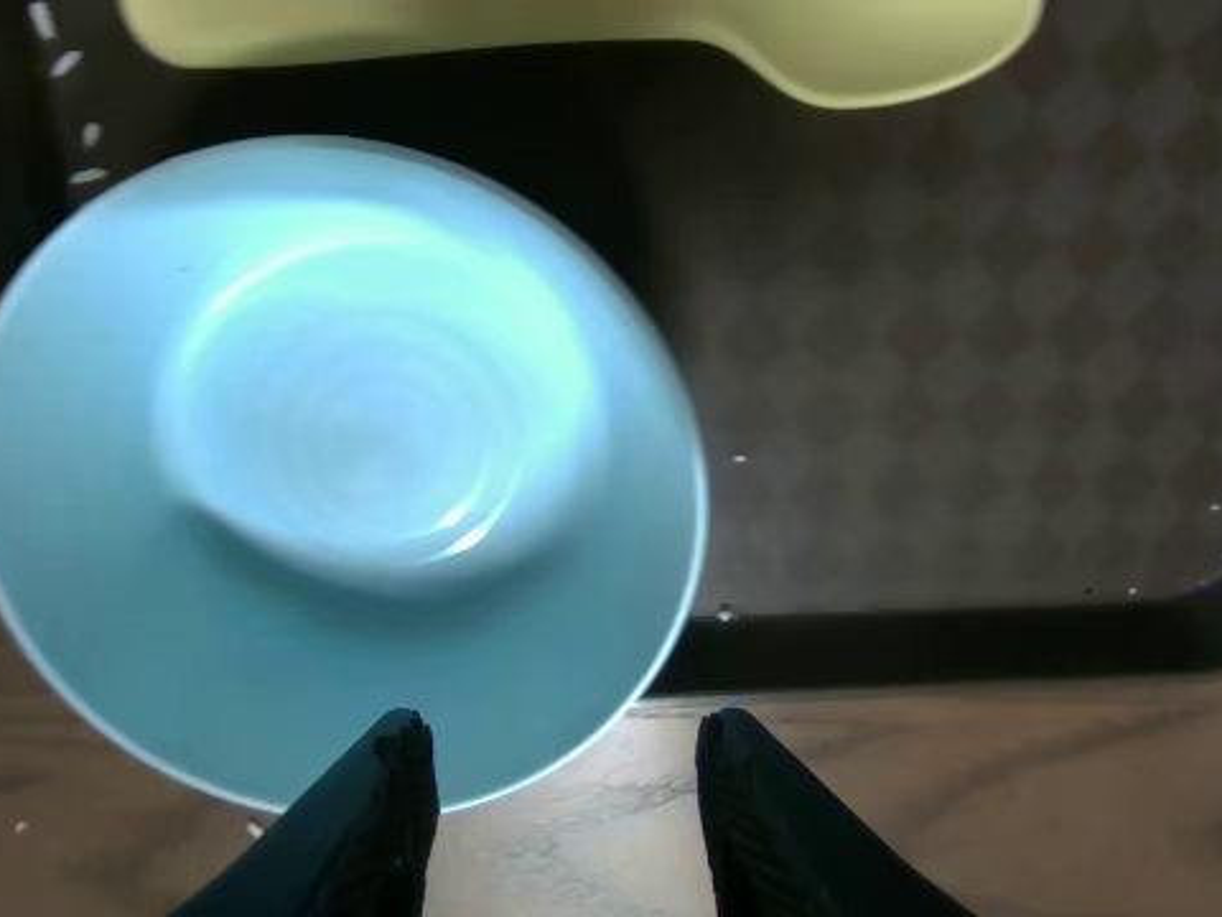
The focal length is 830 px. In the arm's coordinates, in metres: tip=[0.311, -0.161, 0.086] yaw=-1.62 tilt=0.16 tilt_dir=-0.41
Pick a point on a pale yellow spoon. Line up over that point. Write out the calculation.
Pale yellow spoon: pixel (849, 52)
Going straight down, the gripper lands at: (532, 489)
Gap right in the image ≈ 0.057 m
Gap up in the image ≈ 0.087 m
Image right, in the arm's axes = (cos(yaw), sin(yaw)) = (cos(-1.62), sin(-1.62)) = (-0.049, -0.999)
Image up, in the arm's axes = (-sin(yaw), cos(yaw)) = (0.999, -0.049)
Move = gap right * image right + gap up * image up = 0.057 * (-0.049, -0.999) + 0.087 * (0.999, -0.049) = (0.084, -0.061) m
Goal = tip + move = (0.311, -0.161) + (0.084, -0.061) = (0.395, -0.222) m
Length of the move = sqrt(0.084^2 + (-0.061)^2) = 0.104 m
Lined up to begin with (within 0.02 m)? 0.104 >= 0.02, so no
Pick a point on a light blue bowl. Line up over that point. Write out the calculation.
Light blue bowl: pixel (199, 625)
Going straight down, the gripper lands at: (532, 489)
Gap right in the image ≈ -0.068 m
Gap up in the image ≈ -0.022 m
Image right, in the arm's axes = (cos(yaw), sin(yaw)) = (cos(-1.62), sin(-1.62)) = (-0.049, -0.999)
Image up, in the arm's axes = (-sin(yaw), cos(yaw)) = (0.999, -0.049)
Move = gap right * image right + gap up * image up = -0.068 * (-0.049, -0.999) + (-0.022) * (0.999, -0.049) = (-0.019, 0.069) m
Goal = tip + move = (0.311, -0.161) + (-0.019, 0.069) = (0.292, -0.092) m
Length of the move = sqrt((-0.019)^2 + 0.069^2) = 0.072 m
Lined up to begin with (within 0.02 m)? 0.072 >= 0.02, so no
